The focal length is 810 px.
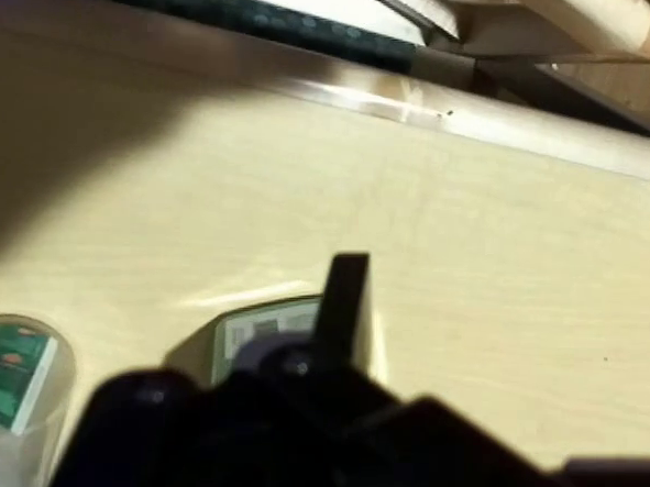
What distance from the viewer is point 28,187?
50.5 centimetres

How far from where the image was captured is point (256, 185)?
20.46 inches

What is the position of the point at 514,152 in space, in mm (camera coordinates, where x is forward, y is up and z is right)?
(529, 61, 127)

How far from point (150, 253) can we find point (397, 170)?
165 mm

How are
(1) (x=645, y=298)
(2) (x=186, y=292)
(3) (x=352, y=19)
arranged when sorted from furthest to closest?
1. (3) (x=352, y=19)
2. (1) (x=645, y=298)
3. (2) (x=186, y=292)

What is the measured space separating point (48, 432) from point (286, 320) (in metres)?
0.146

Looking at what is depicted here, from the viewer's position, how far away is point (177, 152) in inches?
19.93

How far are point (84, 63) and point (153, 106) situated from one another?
0.044m

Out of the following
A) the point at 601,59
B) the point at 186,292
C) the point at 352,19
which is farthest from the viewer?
the point at 352,19

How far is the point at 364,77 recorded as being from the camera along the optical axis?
1.653 ft

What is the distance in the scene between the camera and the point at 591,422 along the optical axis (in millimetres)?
623

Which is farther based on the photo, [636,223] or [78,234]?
[636,223]

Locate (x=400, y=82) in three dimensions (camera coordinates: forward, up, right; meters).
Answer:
(0.510, 0.103, 0.049)

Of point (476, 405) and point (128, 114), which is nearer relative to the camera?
point (128, 114)

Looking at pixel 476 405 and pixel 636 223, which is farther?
pixel 476 405

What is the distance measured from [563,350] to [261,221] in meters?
0.247

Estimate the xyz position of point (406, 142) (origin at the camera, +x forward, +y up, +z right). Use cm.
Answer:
(51.8, 6.6, 5.3)

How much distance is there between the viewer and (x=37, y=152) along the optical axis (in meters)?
0.498

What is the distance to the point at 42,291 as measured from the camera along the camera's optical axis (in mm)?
532

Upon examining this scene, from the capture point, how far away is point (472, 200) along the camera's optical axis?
0.539 meters

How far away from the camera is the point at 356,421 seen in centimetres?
9.8

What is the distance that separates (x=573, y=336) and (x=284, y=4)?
0.364m

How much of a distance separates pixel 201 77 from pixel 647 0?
0.261 metres
